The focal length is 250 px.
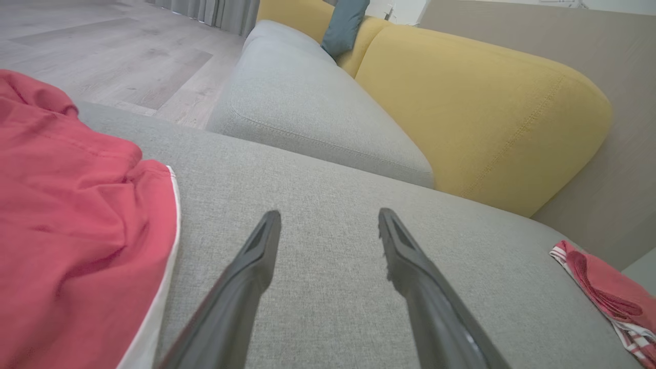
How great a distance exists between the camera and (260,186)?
247 mm

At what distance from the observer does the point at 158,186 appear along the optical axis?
0.18 meters

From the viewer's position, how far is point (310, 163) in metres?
0.35

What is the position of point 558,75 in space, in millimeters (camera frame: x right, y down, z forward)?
(495, -259, 513)

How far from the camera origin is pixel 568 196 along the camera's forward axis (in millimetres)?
670

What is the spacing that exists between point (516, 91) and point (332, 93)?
452 millimetres

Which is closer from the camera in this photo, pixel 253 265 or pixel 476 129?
pixel 253 265

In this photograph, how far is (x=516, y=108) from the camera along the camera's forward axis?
545mm

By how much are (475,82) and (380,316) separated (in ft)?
2.35

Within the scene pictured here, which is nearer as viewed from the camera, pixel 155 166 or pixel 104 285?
pixel 104 285

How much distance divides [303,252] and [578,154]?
2.470ft

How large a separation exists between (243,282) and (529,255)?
0.42 m

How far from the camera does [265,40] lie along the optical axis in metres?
1.17

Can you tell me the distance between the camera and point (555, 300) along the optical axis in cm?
27.7

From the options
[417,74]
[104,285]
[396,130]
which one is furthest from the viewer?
[417,74]

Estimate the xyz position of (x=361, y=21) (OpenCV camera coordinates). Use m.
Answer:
(0.207, -1.084, 1.531)

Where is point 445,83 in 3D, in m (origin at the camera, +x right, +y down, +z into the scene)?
(0.360, -0.344, 0.759)

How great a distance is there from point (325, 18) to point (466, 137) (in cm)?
221.9

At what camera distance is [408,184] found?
41.9cm

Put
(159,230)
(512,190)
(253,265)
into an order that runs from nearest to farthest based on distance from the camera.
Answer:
(253,265) → (159,230) → (512,190)

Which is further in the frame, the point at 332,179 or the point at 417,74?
the point at 417,74

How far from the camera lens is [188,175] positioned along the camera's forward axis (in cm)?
22.4

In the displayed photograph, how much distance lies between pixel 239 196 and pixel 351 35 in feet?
5.40
